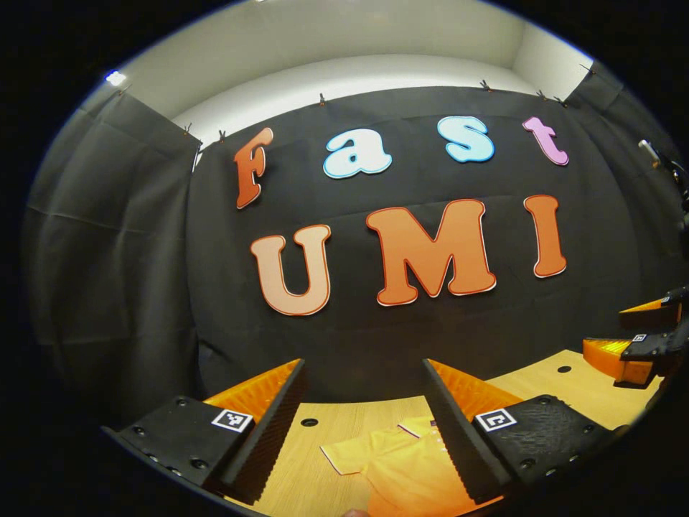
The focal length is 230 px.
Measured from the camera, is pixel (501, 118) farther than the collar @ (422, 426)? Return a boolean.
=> true
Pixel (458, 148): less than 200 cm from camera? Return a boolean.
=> true
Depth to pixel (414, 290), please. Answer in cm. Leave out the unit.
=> 65.9
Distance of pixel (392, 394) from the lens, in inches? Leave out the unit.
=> 25.6
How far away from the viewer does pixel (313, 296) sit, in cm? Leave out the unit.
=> 72.2
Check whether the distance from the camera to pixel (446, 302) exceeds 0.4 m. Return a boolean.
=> true
